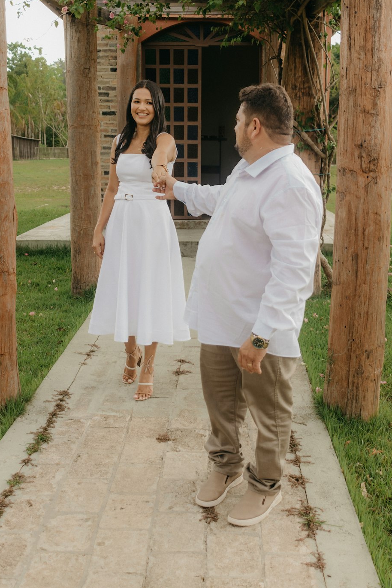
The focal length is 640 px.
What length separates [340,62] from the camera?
3.64 meters

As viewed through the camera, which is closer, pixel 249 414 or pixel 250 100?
pixel 250 100

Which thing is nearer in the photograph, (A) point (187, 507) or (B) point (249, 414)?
(A) point (187, 507)

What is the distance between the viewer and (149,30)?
30.7ft

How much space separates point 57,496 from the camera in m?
3.01

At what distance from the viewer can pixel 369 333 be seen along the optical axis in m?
3.66

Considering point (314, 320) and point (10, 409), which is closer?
point (10, 409)

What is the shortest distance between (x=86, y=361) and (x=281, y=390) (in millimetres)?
2470

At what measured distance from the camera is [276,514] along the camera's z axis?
9.46 ft

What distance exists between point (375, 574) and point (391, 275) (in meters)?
5.11

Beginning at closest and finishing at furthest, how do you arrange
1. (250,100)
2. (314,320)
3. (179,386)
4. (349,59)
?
(250,100), (349,59), (179,386), (314,320)

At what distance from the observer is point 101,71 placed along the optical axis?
30.7ft

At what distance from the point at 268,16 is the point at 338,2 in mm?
671

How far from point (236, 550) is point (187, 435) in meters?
1.08

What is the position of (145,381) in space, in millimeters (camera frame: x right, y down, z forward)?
(-327, 570, 4183)

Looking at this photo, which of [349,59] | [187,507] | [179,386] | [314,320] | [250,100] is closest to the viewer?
[250,100]

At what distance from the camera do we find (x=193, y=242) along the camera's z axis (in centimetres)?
870

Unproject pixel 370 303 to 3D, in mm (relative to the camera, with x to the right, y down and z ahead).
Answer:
(988, 51, 3628)

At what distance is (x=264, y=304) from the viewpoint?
239 cm

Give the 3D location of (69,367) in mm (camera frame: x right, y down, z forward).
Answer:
(-919, 534, 4697)

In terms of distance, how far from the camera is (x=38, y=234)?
371 inches

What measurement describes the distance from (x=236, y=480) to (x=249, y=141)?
1592 mm

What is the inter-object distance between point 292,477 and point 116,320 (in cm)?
146
